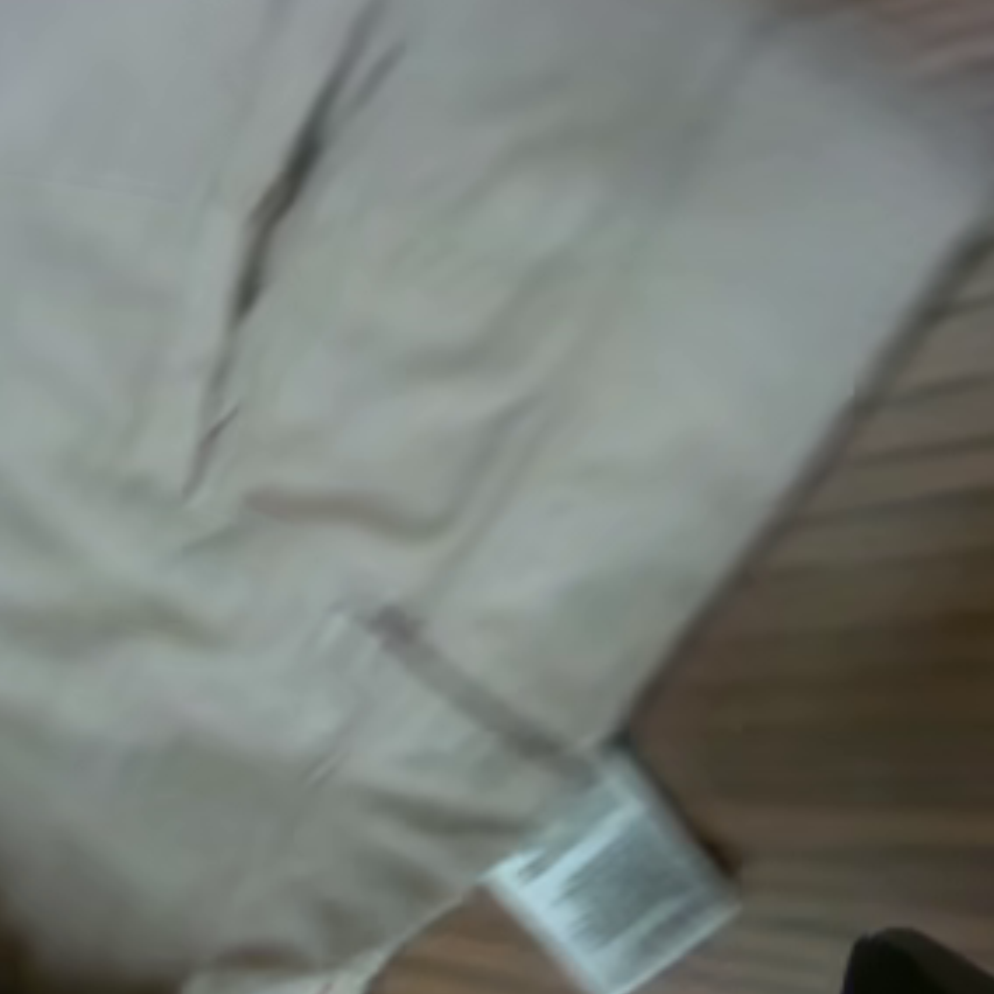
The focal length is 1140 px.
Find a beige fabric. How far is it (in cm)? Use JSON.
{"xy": [92, 379], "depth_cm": 24.8}
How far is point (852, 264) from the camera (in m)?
0.185
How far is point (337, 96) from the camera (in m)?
0.219
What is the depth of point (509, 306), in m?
0.209
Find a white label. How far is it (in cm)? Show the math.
Pixel: (621, 894)
Edges: (555, 819), (680, 957)
Apparent size = √((680 − 555)² + (957 − 819)²) = 186 px
Physical size ≈ 3.4 cm
Depth = focal length × physical size / apparent size = 1140 × 3.4 / 186 = 20.8 cm
